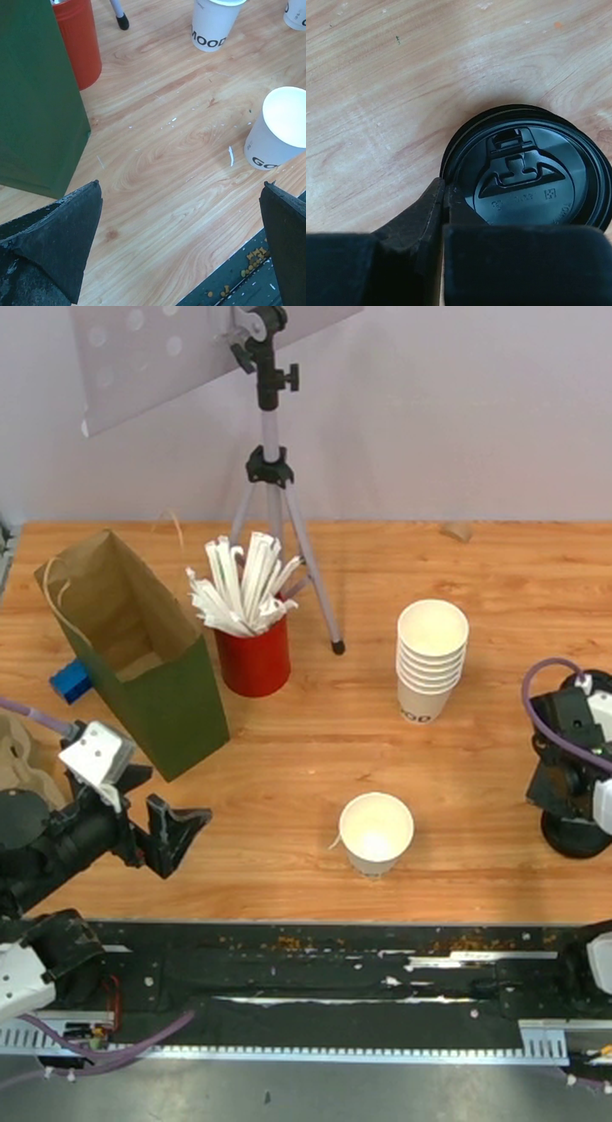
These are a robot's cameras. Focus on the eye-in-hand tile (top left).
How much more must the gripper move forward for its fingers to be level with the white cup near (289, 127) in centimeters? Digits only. 16.2
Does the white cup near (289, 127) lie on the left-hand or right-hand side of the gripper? right
